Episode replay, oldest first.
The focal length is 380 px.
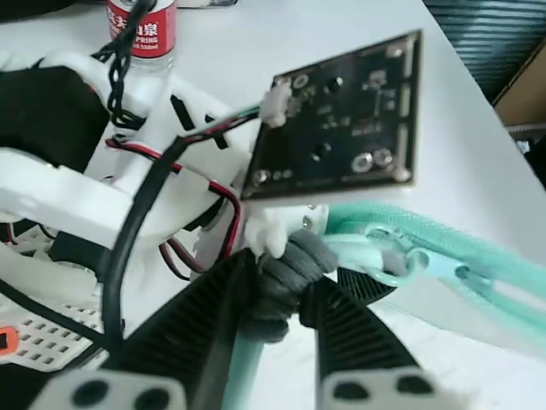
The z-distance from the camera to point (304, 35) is 49.5 cm.
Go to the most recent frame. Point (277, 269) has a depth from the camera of 12.1 cm.
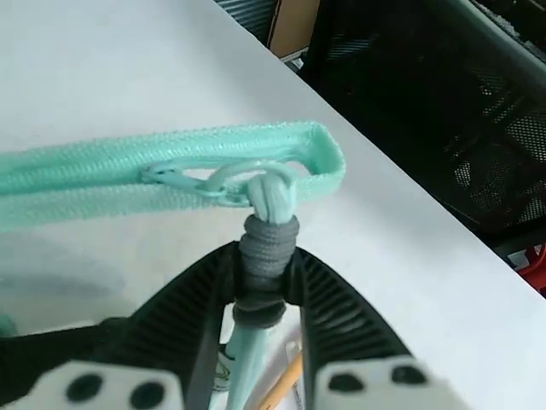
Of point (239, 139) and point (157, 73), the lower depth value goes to point (239, 139).
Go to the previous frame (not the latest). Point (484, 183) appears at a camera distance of 45.7 cm.
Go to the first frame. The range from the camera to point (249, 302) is 12.2 cm.
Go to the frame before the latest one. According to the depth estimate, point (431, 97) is 50.6 cm from the camera.
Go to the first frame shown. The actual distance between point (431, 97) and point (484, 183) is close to 13.2 cm.
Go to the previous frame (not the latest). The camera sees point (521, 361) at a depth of 37.2 cm.
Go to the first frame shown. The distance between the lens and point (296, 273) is 12.2 cm.
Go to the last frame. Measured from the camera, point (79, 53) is 40.0 cm away.
